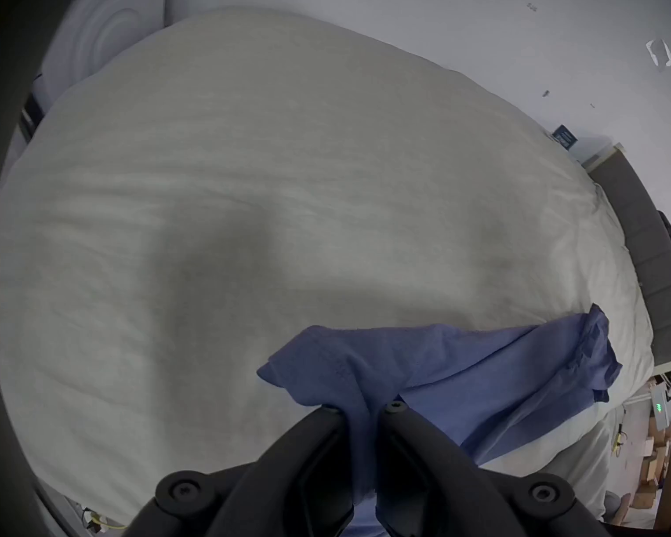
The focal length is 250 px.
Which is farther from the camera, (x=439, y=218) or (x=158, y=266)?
(x=439, y=218)

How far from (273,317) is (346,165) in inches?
7.70

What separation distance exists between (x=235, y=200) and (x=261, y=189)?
2.9 cm

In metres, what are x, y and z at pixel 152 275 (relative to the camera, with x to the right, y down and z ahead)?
(-0.165, 0.004, 0.187)

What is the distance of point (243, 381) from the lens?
17.8 centimetres

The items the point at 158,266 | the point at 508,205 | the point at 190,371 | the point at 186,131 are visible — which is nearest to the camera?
the point at 190,371

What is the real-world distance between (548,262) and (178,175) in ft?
1.93

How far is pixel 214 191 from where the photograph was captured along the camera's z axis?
0.757 feet

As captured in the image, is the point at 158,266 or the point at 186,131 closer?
the point at 158,266

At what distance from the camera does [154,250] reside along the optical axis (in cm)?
19.5

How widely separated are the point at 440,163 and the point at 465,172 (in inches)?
2.22

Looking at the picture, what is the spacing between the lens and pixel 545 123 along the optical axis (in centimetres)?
80.5

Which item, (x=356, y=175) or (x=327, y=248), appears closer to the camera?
(x=327, y=248)

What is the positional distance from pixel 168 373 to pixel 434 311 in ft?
0.85

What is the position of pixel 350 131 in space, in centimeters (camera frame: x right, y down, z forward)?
(1.7, -19.1, 31.6)

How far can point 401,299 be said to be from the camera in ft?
0.79

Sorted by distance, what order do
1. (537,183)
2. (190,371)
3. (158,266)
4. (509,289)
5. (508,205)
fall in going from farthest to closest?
(537,183), (508,205), (509,289), (158,266), (190,371)

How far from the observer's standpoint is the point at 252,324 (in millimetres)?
197

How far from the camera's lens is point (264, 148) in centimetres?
26.6

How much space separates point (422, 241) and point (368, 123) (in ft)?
0.67

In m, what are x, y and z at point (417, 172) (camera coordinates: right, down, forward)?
(0.112, -0.137, 0.321)

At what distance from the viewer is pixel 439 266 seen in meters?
0.27

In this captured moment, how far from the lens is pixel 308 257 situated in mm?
232
